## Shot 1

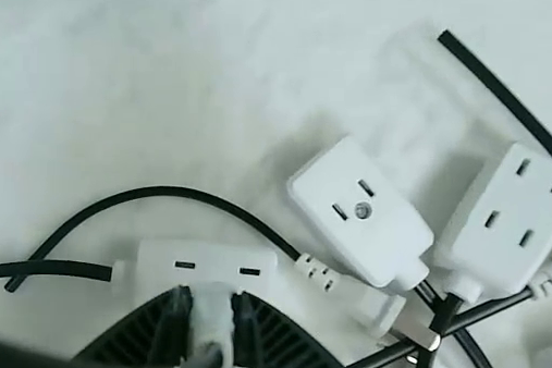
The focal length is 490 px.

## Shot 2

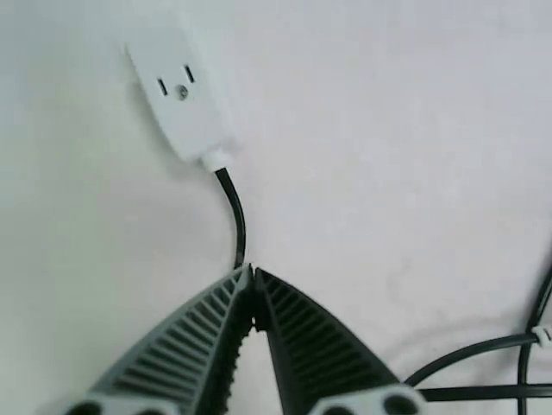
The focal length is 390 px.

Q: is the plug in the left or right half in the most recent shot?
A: Left
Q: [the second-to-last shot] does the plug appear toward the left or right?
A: Right
